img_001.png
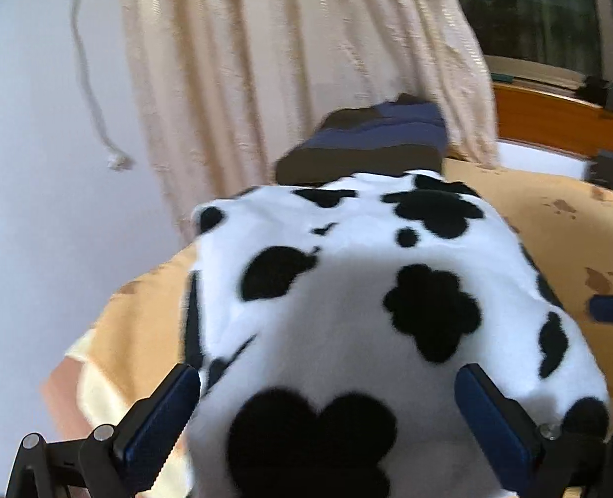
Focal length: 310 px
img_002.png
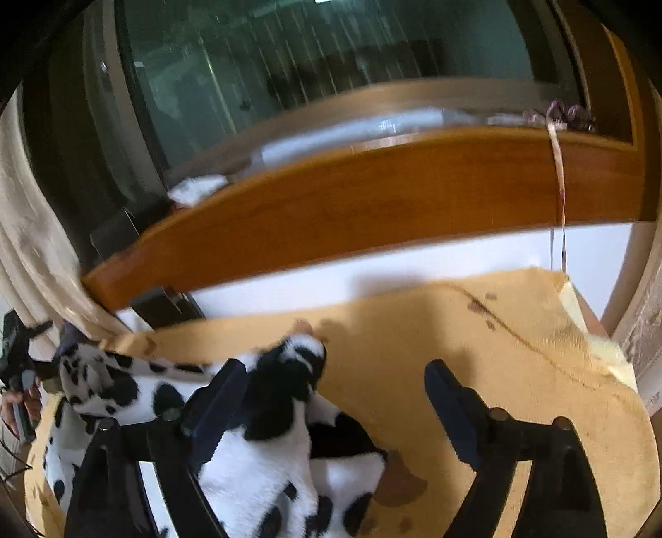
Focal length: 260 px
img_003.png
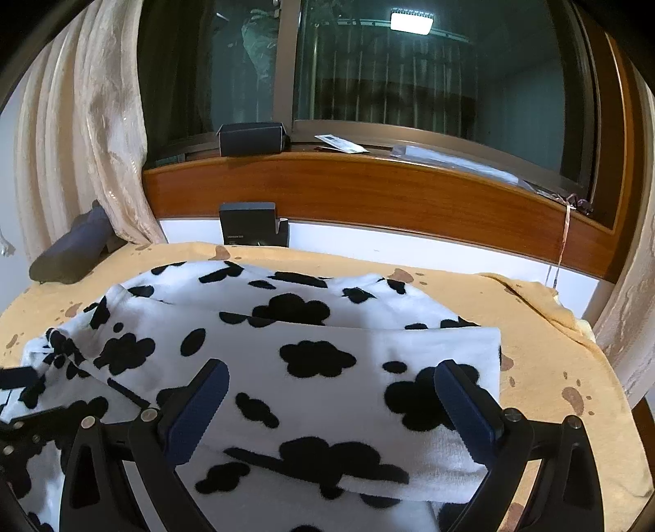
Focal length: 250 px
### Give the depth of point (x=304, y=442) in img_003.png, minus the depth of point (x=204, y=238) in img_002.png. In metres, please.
-0.146 metres

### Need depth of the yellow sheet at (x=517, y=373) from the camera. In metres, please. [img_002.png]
around 0.159 metres

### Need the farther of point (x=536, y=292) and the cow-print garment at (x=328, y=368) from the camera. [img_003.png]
point (x=536, y=292)

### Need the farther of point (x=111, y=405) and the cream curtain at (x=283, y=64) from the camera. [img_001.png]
the cream curtain at (x=283, y=64)

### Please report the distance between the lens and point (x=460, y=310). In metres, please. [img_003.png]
around 0.295 metres

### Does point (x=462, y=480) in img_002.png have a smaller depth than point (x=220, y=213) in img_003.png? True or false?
true

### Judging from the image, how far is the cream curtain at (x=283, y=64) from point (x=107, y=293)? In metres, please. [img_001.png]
around 0.867 metres

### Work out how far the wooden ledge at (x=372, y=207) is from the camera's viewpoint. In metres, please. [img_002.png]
around 0.233 metres

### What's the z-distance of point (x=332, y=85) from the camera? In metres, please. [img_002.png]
around 0.247 metres

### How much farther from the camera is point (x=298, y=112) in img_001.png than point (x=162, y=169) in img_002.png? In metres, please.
0.307 metres

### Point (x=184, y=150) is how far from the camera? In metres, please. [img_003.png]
around 0.440 metres

